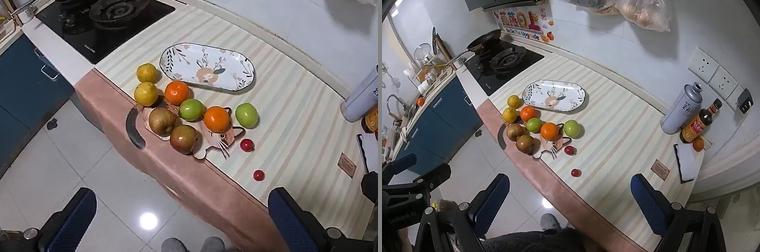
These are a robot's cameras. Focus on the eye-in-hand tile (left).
How long is the empty floral oval plate at pixel <207, 69>? (in centimeters)
28.8 centimeters.
Quick one: depth of the gas stove at pixel <106, 23>? (in centimeters)
71.1 centimeters.
I want to know how far the empty floral oval plate at pixel <207, 69> is from the camera. (in centimeters)
60.2 centimeters.
